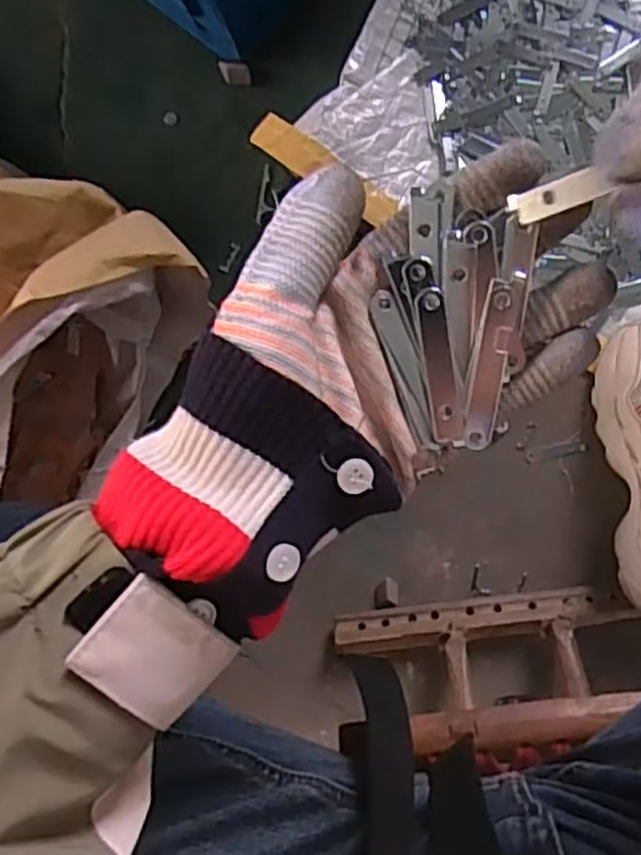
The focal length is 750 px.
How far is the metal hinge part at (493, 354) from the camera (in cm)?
24.8
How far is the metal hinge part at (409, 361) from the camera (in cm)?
24.9
